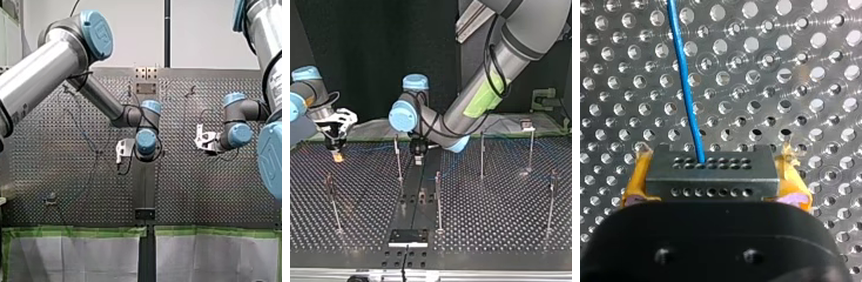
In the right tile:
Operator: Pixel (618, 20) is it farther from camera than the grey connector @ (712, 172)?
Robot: Yes.
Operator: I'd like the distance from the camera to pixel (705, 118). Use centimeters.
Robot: 24.9 centimeters.
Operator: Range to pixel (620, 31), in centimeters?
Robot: 23.7 centimeters.
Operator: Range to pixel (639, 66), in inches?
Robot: 9.6 inches.
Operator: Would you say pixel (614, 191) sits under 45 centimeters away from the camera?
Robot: Yes.
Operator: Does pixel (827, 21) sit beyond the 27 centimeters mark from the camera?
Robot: No.
